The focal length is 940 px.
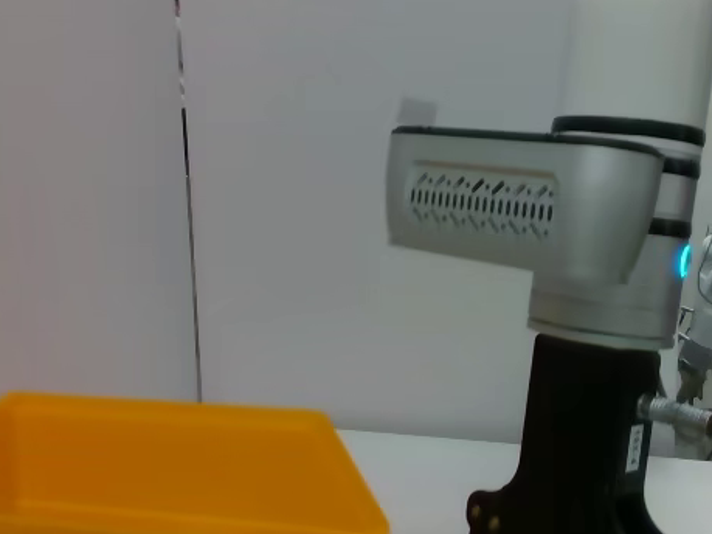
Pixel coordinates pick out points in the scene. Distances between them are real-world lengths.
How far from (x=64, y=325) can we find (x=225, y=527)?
0.711 feet

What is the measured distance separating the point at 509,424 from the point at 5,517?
458 mm

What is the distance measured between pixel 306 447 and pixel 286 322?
31.2cm

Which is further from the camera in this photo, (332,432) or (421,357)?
(421,357)

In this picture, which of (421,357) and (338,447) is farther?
(421,357)

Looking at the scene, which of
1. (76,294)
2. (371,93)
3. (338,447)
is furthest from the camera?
(371,93)

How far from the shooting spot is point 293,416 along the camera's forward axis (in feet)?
1.58

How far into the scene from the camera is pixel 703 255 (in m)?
1.94

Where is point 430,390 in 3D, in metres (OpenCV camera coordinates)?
(0.061, 0.101, 0.766)

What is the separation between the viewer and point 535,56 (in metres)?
0.69

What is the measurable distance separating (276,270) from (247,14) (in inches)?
8.04

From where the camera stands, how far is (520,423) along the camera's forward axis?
2.473 ft

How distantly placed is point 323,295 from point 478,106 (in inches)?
7.79

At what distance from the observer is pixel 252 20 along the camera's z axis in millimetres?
742

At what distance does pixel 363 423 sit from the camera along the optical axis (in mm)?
785

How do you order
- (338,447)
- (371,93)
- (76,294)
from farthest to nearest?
(371,93)
(76,294)
(338,447)

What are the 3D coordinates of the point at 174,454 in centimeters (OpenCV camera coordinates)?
(-9.4, 9.7, 49.7)

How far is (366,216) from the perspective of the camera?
750 mm

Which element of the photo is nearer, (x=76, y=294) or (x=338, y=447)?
(x=338, y=447)

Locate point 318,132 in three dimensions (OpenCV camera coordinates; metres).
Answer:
(-0.029, -0.106, 0.746)

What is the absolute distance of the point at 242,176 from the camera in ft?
2.52

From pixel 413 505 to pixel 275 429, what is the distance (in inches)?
7.63

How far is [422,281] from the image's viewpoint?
0.75m
